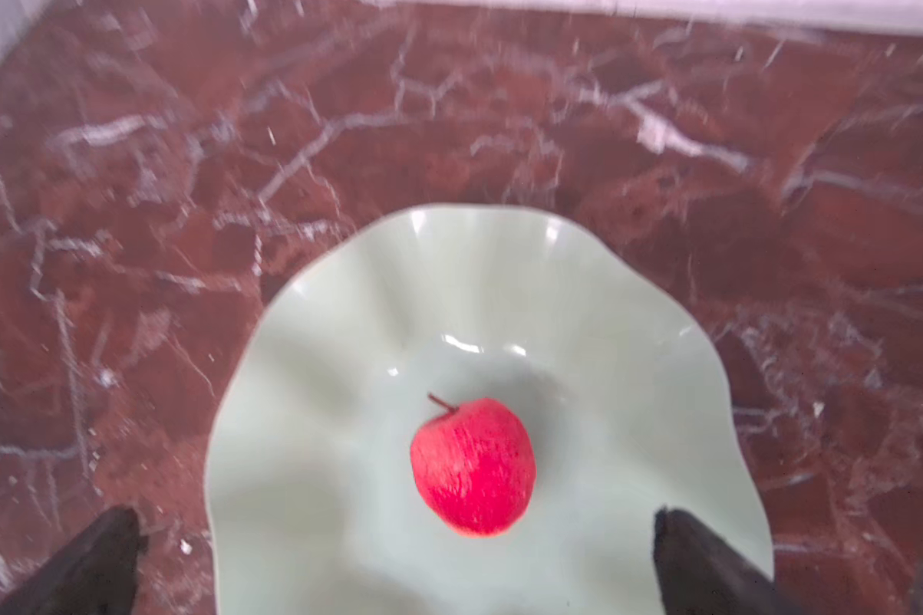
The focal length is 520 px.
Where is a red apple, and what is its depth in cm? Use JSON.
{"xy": [472, 457], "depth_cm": 22.2}
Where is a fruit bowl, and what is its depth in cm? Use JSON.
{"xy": [466, 304], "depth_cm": 28.3}
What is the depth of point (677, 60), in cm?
35.5
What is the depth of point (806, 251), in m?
0.279
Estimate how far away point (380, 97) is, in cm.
40.9
